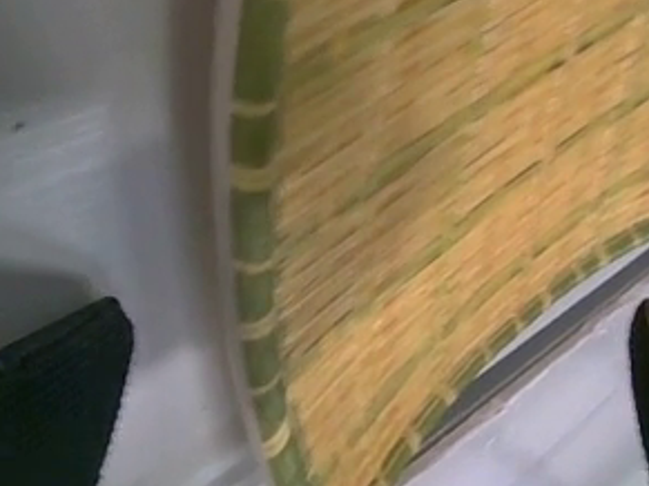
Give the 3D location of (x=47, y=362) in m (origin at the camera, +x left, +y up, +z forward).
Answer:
(0.037, -0.016, 0.121)

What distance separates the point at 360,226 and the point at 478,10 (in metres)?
0.050

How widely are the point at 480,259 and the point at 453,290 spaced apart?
0.011 meters

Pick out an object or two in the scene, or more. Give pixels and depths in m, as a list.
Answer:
- mat [525,50]: 0.191 m

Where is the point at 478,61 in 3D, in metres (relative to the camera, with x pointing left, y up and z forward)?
(-0.032, 0.038, 0.181)

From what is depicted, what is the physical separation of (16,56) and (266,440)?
0.316 feet

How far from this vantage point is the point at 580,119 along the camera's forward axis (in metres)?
0.229

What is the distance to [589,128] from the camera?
235 mm

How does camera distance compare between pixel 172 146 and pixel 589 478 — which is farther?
pixel 589 478

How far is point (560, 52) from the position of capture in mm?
203

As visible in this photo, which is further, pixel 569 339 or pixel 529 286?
pixel 569 339

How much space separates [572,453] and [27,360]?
1.269 feet

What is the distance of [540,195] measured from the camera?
23.5 centimetres

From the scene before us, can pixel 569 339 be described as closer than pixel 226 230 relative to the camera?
No

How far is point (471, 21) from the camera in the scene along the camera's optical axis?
171 mm

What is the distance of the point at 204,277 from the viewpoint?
0.165 meters

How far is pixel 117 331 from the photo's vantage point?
0.147m

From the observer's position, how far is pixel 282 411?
185 mm
